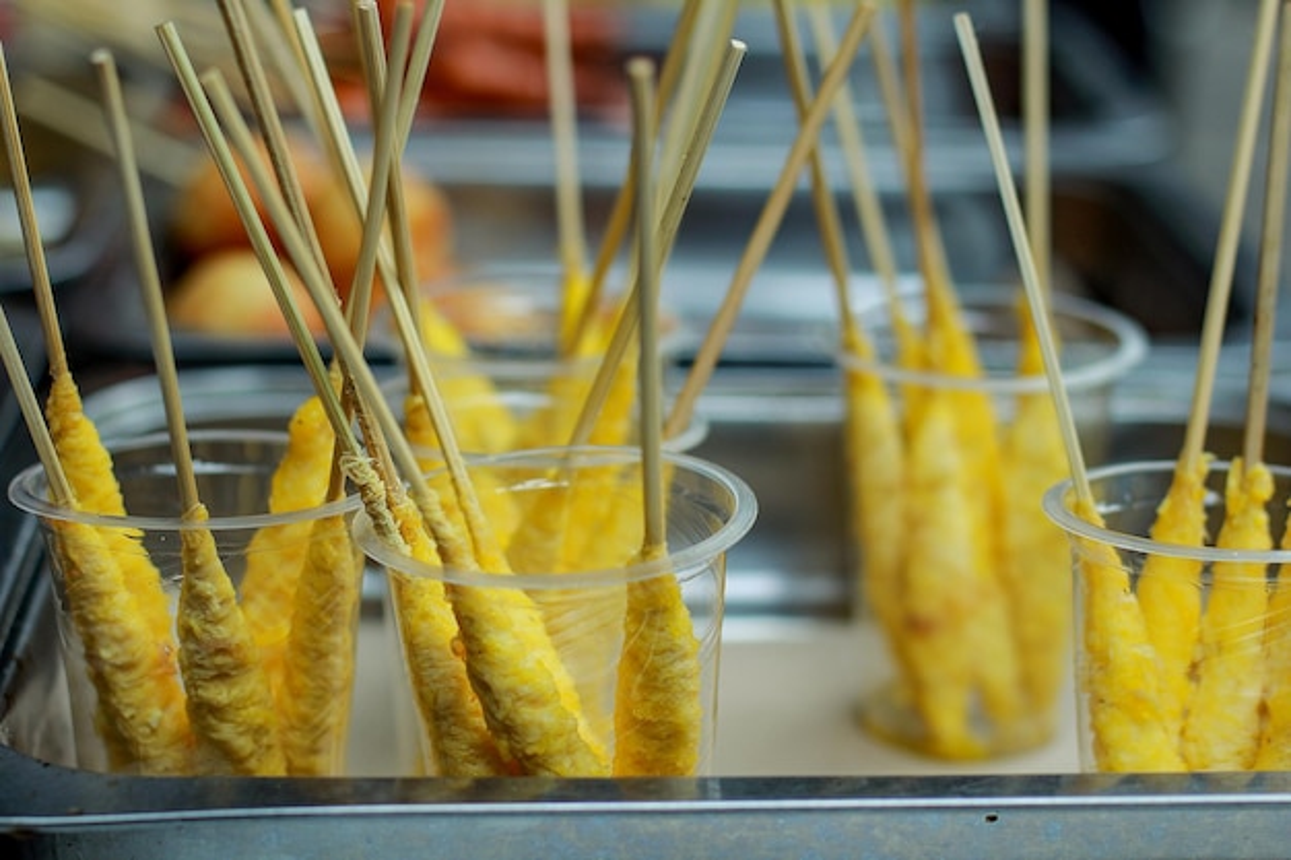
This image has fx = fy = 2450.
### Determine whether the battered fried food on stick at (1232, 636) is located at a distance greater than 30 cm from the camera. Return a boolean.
True

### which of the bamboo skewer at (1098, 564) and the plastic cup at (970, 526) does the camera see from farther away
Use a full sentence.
Of the bamboo skewer at (1098, 564) and the plastic cup at (970, 526), the one sitting further away is the plastic cup.

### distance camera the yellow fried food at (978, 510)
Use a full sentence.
The depth of the yellow fried food at (978, 510) is 69.5 cm.

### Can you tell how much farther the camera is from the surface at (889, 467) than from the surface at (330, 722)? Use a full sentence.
In this image, the surface at (889, 467) is behind the surface at (330, 722) by roughly 11.8 cm.

